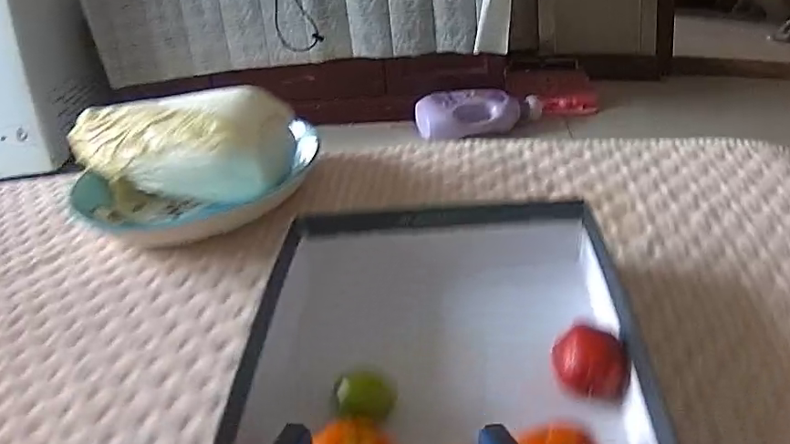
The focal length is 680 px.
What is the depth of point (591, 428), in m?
0.288
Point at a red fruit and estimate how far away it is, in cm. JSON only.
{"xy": [588, 358], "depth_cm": 28.9}
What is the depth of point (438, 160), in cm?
54.0
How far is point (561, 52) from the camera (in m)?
2.055
